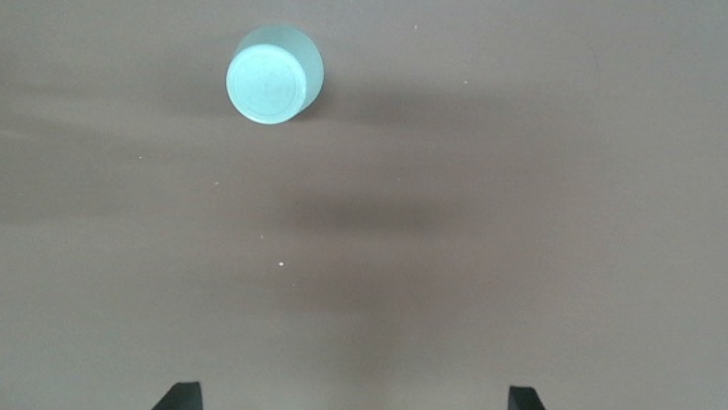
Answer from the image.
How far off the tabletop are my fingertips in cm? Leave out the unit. 33.1
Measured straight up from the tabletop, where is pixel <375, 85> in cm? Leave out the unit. 0.0
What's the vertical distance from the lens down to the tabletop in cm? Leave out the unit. 46.0
